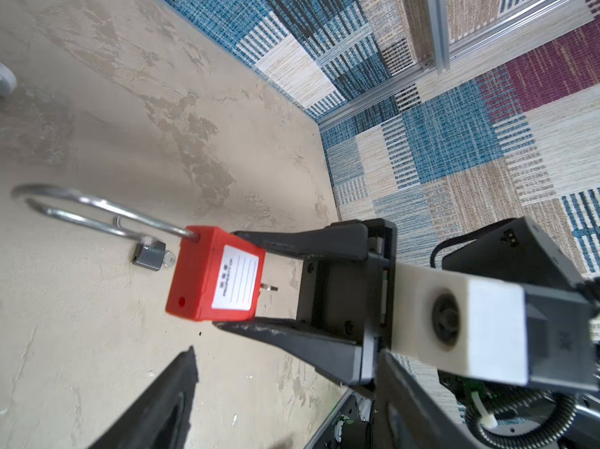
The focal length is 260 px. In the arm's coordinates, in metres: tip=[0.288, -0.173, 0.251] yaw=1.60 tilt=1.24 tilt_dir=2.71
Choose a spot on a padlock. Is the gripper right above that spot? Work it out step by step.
Padlock: pixel (214, 290)
Where the gripper would land: (56, 381)
Gap right in the image ≈ -0.013 m (measured in the arm's xy plane; from this camera angle, the point appears right of the landing spot)
Gap up in the image ≈ 0.029 m
Image right, in the arm's axes = (cos(yaw), sin(yaw)) = (cos(1.60), sin(1.60)) = (-0.029, 1.000)
Image up, in the arm's axes = (-sin(yaw), cos(yaw)) = (-1.000, -0.029)
Move = gap right × image right + gap up × image up = -0.013 × (-0.029, 1.000) + 0.029 × (-1.000, -0.029) = (-0.029, -0.014) m
Target = tip + move = (0.288, -0.173) + (-0.029, -0.014) = (0.259, -0.187) m
Distance to move = √((-0.029)² + (-0.014)²) = 0.032 m
Lined up (within 0.02 m)? 0.032 ≥ 0.02, so no
